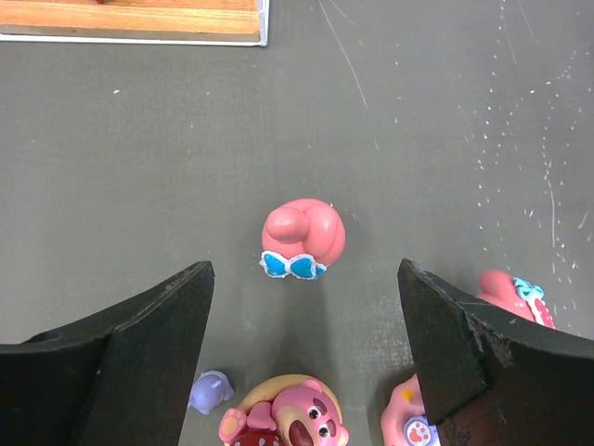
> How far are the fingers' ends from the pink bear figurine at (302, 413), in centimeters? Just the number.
7.5
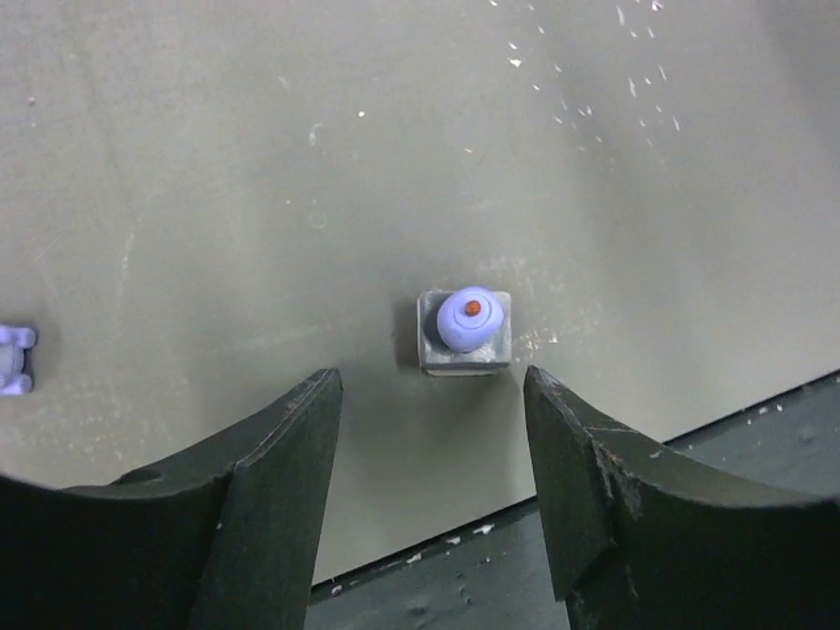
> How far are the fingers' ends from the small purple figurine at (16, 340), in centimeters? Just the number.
11.3
